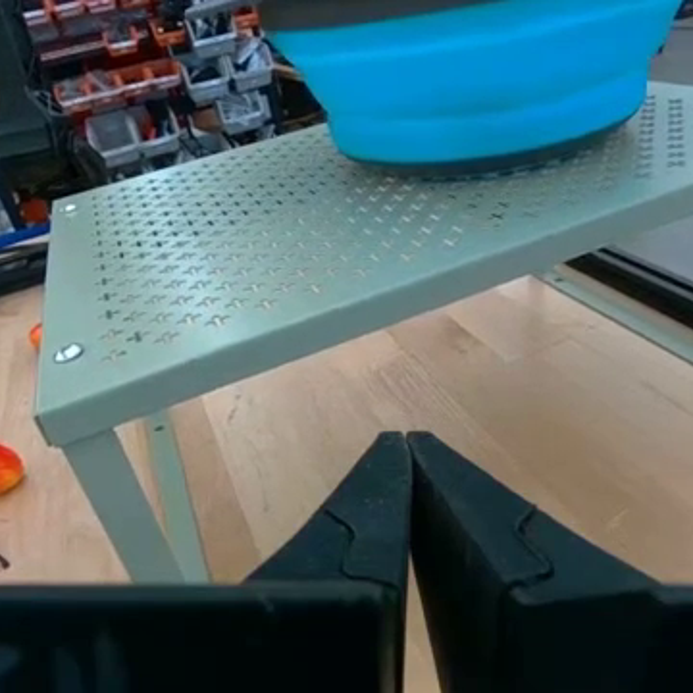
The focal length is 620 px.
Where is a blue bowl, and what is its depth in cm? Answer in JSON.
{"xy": [489, 79], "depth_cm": 21.8}
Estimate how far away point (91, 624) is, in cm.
3.5
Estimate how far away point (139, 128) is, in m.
2.23
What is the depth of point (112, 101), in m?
2.14
